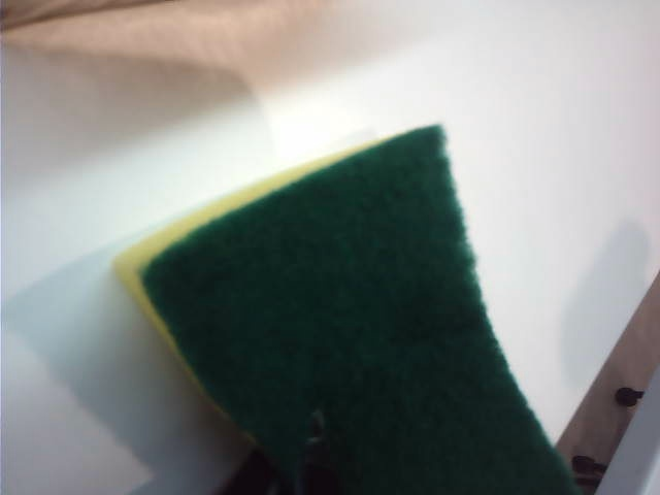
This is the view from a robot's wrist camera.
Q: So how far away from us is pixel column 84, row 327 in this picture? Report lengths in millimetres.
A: approximately 86 mm
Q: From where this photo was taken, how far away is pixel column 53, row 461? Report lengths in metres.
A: approximately 0.082 m
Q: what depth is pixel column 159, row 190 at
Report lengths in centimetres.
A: approximately 9.6 cm
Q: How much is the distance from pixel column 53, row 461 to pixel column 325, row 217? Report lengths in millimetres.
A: approximately 64 mm
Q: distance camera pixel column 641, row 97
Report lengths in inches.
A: approximately 9.1 in
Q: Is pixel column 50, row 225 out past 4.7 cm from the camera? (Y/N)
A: Y
